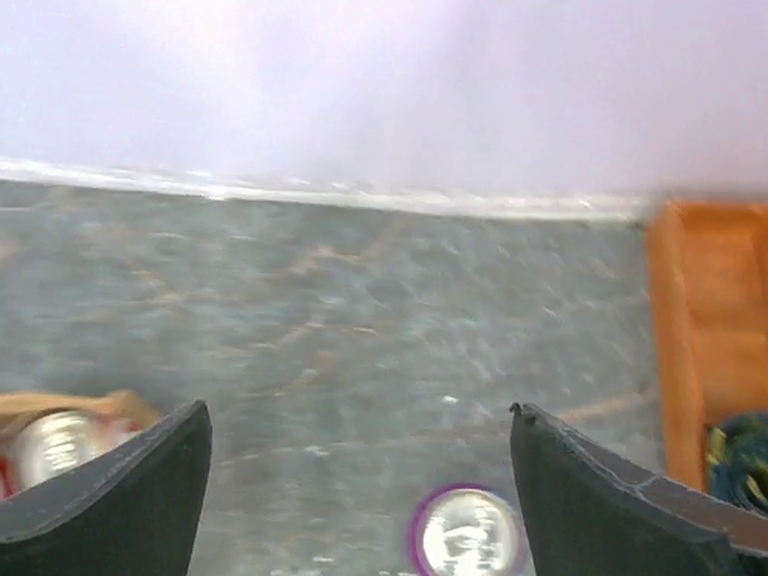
(1) The gripper must shift which way to line up with the orange tray at <736, 325>, left or right?
Solution: right
(2) Left/right offset of the canvas bag at <16, 402> with respect to the end effector?
Solution: left by 19 cm
(3) Determine the axial distance between the fingertips and the orange tray at <736, 325>.
Solution: 23 cm
(4) Let me know the depth of the canvas bag at <16, 402>.
Solution: 34 cm
